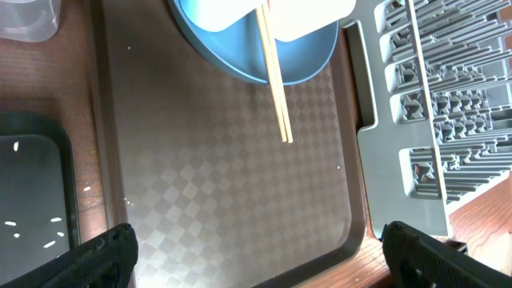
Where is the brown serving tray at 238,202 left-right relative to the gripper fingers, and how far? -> 2.0 centimetres left, roughly.
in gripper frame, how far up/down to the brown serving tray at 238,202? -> Go 10.1 centimetres down.
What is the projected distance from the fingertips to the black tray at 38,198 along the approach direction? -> The black tray at 38,198 is 7.8 centimetres ahead.
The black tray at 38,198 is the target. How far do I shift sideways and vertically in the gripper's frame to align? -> Move the gripper 15.8 centimetres left and 4.5 centimetres down.
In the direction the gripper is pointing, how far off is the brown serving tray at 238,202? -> About 14.5 centimetres, forward only.
